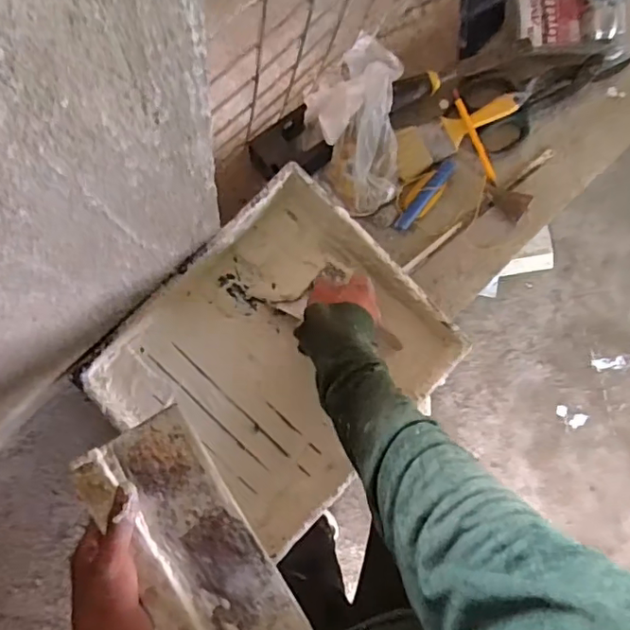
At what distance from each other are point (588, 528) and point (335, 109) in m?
1.33

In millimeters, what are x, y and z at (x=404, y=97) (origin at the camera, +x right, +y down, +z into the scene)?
(108, -262, 681)

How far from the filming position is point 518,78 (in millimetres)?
714

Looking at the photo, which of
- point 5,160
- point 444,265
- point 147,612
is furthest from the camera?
point 444,265

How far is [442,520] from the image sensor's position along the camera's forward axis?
392 millimetres

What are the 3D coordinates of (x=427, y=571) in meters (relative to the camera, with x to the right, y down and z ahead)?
(0.076, 0.174, 0.381)

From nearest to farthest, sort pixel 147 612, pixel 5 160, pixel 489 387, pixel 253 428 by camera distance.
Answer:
pixel 5 160
pixel 147 612
pixel 253 428
pixel 489 387

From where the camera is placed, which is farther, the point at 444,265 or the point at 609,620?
the point at 444,265

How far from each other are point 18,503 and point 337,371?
39.5cm

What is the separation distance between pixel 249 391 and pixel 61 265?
1.213 feet

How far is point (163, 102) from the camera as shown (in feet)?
0.78

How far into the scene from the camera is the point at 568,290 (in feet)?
4.81

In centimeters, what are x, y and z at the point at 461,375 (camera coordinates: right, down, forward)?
(36.0, 14.8, 139.1)

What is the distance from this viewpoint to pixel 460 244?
711 millimetres

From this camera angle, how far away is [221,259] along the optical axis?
2.122ft

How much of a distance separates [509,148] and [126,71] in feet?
2.10

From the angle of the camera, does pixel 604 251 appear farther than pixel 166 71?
Yes

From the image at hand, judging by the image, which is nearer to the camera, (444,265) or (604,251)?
(444,265)

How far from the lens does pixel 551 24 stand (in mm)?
706

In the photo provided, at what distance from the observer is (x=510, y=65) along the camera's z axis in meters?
0.70

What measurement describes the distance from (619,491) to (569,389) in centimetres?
30.1

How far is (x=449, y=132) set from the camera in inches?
27.58

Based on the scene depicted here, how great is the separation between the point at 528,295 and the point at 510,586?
3.994 ft
